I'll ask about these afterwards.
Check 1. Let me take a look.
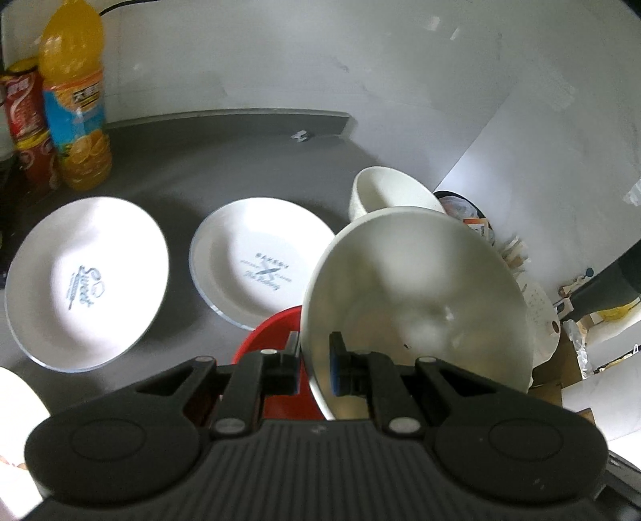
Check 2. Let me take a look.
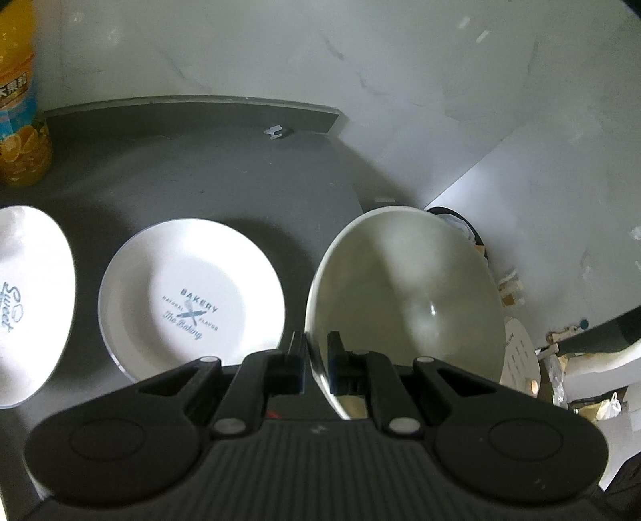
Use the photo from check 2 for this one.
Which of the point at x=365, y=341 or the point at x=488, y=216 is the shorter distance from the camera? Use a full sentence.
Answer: Looking at the point at x=365, y=341 and the point at x=488, y=216, what sits nearer the lens is the point at x=365, y=341.
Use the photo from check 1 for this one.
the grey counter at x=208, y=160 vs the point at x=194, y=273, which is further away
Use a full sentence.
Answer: Between the grey counter at x=208, y=160 and the point at x=194, y=273, the one lying at greater depth is the grey counter at x=208, y=160.
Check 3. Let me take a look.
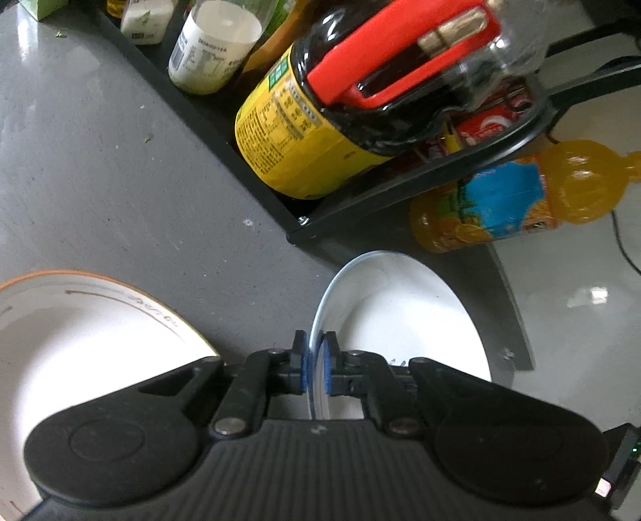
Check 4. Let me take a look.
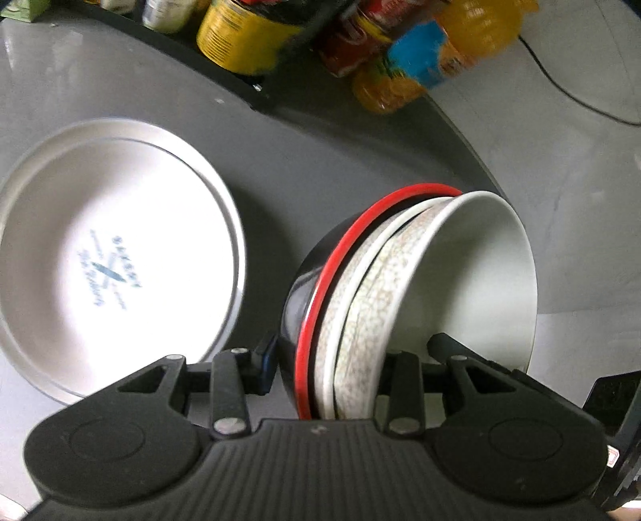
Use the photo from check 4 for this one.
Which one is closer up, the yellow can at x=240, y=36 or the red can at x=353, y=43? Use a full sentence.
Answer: Between the yellow can at x=240, y=36 and the red can at x=353, y=43, the one closer to the camera is the yellow can.
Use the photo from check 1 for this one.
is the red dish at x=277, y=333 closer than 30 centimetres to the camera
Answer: yes
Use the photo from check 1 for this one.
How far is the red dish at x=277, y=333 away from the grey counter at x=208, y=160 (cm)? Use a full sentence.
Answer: The vector from the red dish at x=277, y=333 to the grey counter at x=208, y=160 has a length of 29.7 centimetres.
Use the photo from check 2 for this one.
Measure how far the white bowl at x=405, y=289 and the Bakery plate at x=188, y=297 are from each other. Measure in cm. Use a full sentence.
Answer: Taking depth into account, the white bowl at x=405, y=289 and the Bakery plate at x=188, y=297 are 19.0 centimetres apart.
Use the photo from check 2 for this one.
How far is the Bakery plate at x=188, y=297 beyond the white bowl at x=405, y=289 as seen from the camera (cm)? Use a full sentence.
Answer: Seen from the camera, the Bakery plate at x=188, y=297 lies further off than the white bowl at x=405, y=289 by about 5.5 centimetres.
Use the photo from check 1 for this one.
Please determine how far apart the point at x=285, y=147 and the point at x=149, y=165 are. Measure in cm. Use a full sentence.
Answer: In the real scene, the point at x=285, y=147 and the point at x=149, y=165 are separated by 22.3 centimetres, point to point.
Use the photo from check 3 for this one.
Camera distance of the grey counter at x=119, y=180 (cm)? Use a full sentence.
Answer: The z-distance from the camera to the grey counter at x=119, y=180 is 15.5 centimetres.
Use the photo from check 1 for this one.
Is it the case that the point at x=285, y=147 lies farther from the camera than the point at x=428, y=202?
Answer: yes
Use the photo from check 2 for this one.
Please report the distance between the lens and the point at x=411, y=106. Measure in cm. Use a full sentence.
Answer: The distance between the lens and the point at x=411, y=106 is 46.8 centimetres.
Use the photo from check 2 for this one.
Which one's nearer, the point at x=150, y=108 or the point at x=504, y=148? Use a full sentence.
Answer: Comparing how far the point at x=150, y=108 and the point at x=504, y=148 are from the camera, the nearer is the point at x=150, y=108.
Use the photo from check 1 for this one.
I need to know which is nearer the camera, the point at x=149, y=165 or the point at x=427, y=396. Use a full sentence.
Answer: Looking at the point at x=149, y=165 and the point at x=427, y=396, the camera sits closer to the point at x=427, y=396.
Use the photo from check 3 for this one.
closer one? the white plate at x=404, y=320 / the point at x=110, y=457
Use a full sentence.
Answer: The nearer to the camera, of the white plate at x=404, y=320 and the point at x=110, y=457, is the point at x=110, y=457.
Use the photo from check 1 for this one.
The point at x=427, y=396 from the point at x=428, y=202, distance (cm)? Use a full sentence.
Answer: In the real scene, the point at x=427, y=396 and the point at x=428, y=202 are separated by 37.0 centimetres, point to point.
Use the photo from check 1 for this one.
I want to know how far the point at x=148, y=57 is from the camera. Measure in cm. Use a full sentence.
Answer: By my estimate, the point at x=148, y=57 is 26.9 centimetres from the camera.
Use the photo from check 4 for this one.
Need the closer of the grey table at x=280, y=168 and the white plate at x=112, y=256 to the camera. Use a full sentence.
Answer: Of the grey table at x=280, y=168 and the white plate at x=112, y=256, nearest the camera position is the white plate.
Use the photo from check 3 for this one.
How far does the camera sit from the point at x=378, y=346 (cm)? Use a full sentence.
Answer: Relative to the camera, the point at x=378, y=346 sits at a depth of 19.6 centimetres.
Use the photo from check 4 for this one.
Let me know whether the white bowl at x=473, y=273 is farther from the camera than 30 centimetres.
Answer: no
